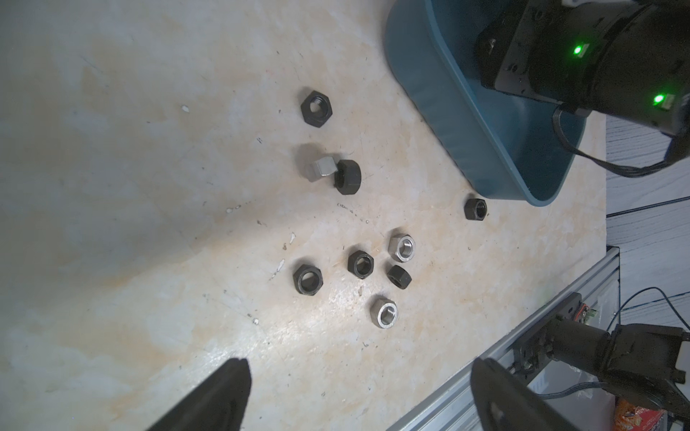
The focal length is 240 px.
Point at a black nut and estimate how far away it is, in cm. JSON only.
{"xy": [317, 111], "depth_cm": 18.8}
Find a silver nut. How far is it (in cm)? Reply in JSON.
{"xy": [384, 309], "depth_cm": 23.1}
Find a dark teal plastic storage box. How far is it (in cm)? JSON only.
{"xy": [492, 147], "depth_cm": 20.6}
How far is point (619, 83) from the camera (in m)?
0.138
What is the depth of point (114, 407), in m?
0.143
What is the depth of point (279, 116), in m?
0.178
